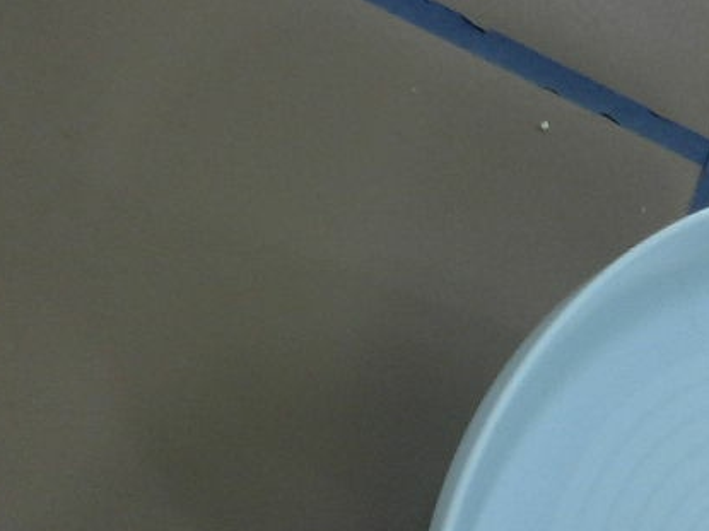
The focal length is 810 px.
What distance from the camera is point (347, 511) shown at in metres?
0.248

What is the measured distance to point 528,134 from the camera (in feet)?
0.860

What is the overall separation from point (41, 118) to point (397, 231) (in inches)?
4.16

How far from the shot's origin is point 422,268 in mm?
252

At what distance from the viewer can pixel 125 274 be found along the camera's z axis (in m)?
0.221

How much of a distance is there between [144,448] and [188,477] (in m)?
0.016

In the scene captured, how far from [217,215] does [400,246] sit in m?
0.057

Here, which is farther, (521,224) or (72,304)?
(521,224)

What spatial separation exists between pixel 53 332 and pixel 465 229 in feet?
0.413

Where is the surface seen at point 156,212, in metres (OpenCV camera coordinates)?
(-0.055, -0.015, 0.223)

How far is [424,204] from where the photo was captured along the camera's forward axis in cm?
25.1

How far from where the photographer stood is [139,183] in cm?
22.1

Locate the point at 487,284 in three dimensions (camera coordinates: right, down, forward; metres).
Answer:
(0.043, 0.006, 0.260)

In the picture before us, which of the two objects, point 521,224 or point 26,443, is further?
point 521,224

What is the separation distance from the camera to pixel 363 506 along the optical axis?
25.0cm

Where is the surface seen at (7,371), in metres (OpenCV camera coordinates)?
(-0.091, 0.028, 0.211)

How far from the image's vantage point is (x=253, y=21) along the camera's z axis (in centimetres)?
22.9

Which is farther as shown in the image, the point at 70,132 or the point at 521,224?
the point at 521,224

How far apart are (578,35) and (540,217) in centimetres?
6.2

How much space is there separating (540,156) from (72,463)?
0.170 metres

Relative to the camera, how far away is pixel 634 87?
0.896 ft
